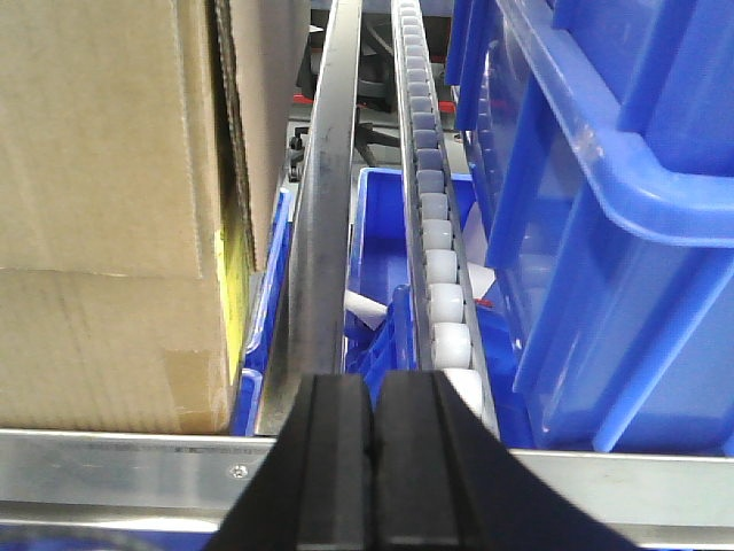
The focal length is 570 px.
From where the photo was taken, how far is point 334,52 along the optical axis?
69.7 centimetres

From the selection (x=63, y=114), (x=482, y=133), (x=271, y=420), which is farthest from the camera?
(x=482, y=133)

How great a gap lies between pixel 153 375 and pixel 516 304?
0.208 m

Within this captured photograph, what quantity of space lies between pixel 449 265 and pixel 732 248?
23.1 cm

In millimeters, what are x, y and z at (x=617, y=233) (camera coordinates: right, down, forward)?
(92, -9, 209)

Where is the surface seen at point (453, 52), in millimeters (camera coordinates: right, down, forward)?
(93, -218, 606)

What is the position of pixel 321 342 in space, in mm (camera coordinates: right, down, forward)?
(-25, 50, 329)

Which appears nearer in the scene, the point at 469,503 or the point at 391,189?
the point at 469,503

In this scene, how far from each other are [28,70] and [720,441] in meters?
0.319

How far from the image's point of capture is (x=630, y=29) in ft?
0.692

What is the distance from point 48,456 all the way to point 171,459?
0.053 m

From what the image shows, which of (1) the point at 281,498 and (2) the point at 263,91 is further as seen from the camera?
(2) the point at 263,91

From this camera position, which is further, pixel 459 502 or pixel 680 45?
pixel 680 45

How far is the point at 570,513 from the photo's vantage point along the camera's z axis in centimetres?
7.0

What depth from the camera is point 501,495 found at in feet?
0.237

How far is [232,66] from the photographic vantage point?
186 mm

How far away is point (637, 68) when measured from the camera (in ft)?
0.619

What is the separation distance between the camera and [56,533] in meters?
0.310

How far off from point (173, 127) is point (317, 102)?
0.445m

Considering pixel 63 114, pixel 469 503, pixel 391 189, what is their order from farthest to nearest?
pixel 391 189
pixel 63 114
pixel 469 503

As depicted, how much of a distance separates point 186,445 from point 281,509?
8.04 inches

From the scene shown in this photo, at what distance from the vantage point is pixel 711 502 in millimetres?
305

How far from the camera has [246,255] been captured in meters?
0.270
